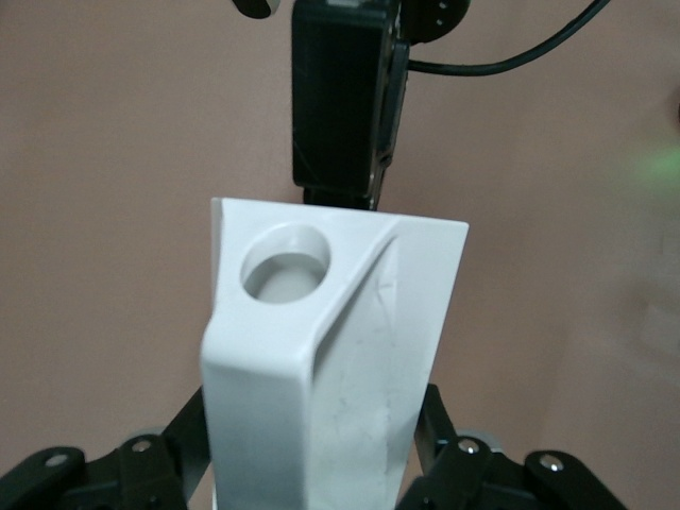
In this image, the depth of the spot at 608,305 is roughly 59.1 centimetres.
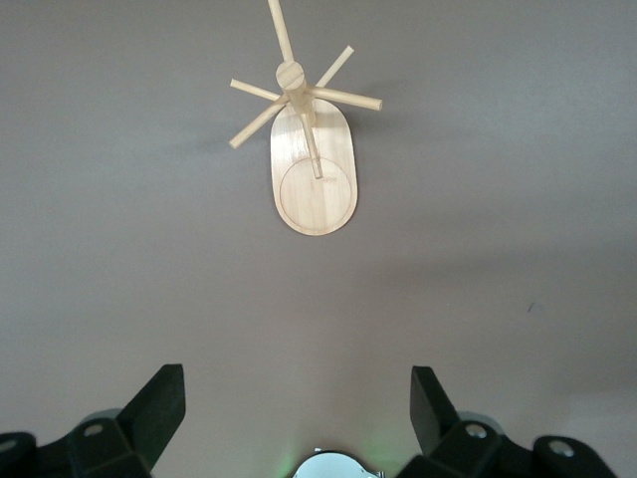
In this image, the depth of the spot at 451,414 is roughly 11.6 centimetres.
